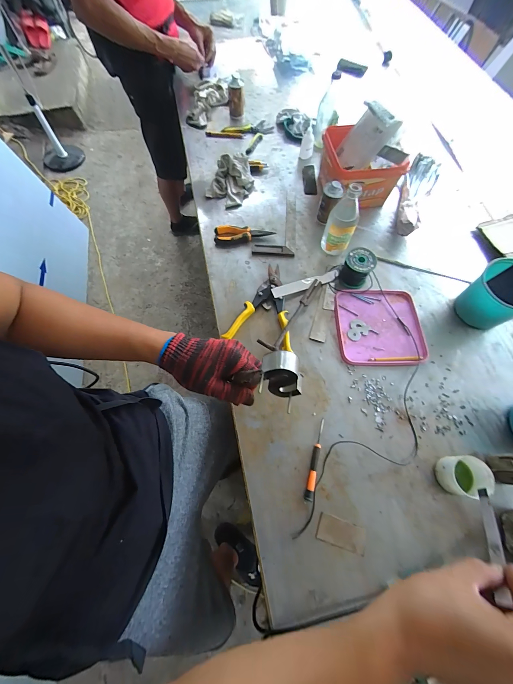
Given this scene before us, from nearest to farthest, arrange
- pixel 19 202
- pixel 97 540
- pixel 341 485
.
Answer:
1. pixel 97 540
2. pixel 341 485
3. pixel 19 202

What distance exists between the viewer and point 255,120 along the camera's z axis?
943mm

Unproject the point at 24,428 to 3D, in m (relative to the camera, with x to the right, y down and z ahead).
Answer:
(-0.214, 0.080, 0.243)

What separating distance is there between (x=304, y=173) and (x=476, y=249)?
0.533 m

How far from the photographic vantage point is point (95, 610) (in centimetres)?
35.6

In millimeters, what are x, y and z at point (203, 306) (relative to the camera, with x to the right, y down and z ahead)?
(-295, -198, 1481)

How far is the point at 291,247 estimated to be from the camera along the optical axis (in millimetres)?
700

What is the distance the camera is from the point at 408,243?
28.05 inches

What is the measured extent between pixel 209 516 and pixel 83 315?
3.520 ft

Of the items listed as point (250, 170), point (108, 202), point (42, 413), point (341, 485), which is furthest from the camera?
point (108, 202)

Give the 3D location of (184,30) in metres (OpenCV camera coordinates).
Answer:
(-0.251, -1.086, 0.920)

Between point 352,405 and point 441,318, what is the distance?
0.308 m

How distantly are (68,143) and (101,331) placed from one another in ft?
8.485

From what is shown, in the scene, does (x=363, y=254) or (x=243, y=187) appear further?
(x=243, y=187)

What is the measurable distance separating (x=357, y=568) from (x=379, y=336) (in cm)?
43.2

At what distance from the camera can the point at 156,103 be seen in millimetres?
967

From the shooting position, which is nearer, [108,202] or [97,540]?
[97,540]

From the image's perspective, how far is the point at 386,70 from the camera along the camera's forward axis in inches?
44.19

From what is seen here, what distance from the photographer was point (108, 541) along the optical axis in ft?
1.193

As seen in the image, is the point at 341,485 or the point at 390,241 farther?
the point at 390,241

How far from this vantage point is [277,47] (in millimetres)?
1114

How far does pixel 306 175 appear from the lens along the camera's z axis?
81.8 centimetres

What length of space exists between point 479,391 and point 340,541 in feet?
1.345
